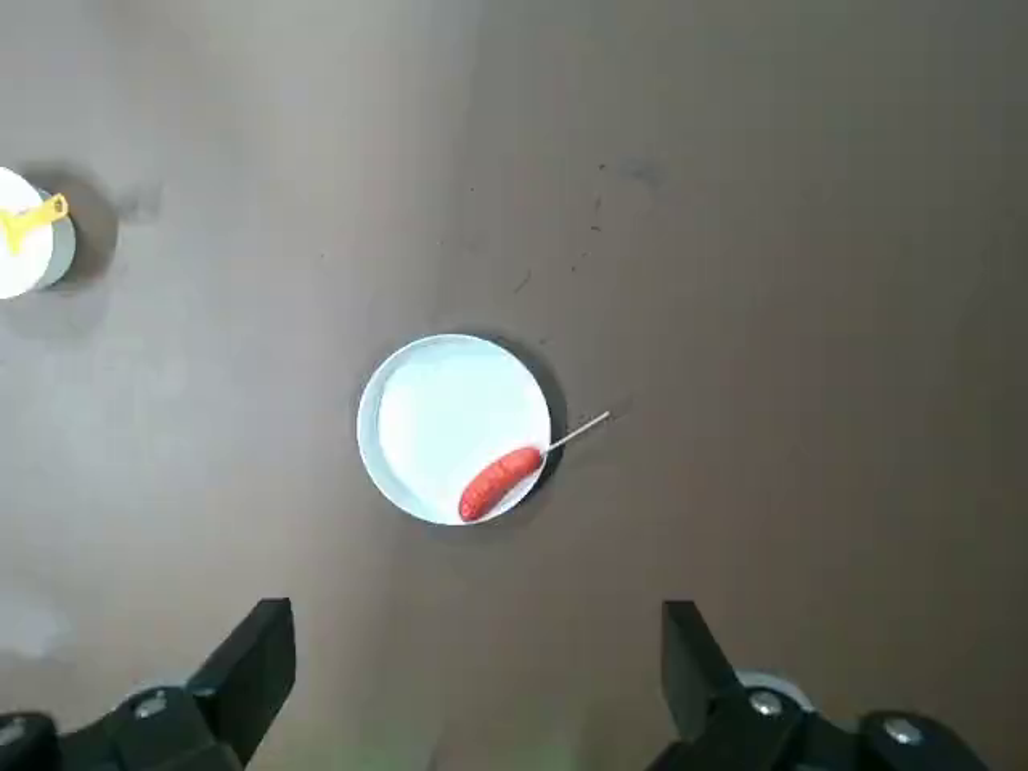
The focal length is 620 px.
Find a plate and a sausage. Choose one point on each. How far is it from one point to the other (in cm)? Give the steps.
Plate: pixel (452, 402), depth ~ 59.5 cm
Sausage: pixel (519, 465), depth ~ 57.7 cm
Difference across the image ~ 8.6 cm
Depth difference = 59.5 - 57.7 = 1.8 cm
Total distance = sqrt(difference across the image**2 + depth difference**2) = sqrt(8.6**2 + 1.8**2) = 8.8 cm
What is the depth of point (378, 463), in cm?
59.8
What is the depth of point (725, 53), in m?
0.552
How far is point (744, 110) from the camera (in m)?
0.557
